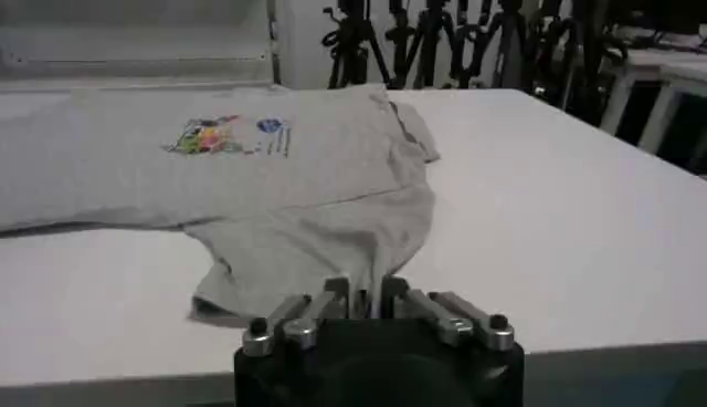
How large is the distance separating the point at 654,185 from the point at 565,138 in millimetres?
136

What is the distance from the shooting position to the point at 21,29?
117.9 centimetres

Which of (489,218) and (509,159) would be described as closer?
(489,218)

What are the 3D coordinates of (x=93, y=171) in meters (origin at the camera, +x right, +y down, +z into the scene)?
(-0.272, -0.039, 0.372)

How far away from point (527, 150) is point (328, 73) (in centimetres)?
121.7

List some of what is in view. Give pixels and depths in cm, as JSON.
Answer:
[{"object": "fabric", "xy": [297, 188], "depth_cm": 34.9}]

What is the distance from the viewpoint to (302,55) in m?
1.479

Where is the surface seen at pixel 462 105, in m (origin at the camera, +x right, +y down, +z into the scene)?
(0.176, -0.176, 0.617)

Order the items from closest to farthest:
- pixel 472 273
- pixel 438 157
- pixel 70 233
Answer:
1. pixel 472 273
2. pixel 70 233
3. pixel 438 157

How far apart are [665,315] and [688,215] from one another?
6.13 inches

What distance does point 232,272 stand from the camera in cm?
24.2

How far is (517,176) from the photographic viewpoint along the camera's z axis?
0.382m

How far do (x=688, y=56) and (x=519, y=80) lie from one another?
556 mm

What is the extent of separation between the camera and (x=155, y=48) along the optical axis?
1262 millimetres

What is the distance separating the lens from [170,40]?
1.258 metres

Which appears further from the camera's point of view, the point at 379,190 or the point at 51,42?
the point at 51,42

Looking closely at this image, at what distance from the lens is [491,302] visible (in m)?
0.226

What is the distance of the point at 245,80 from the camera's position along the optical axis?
1.083 metres
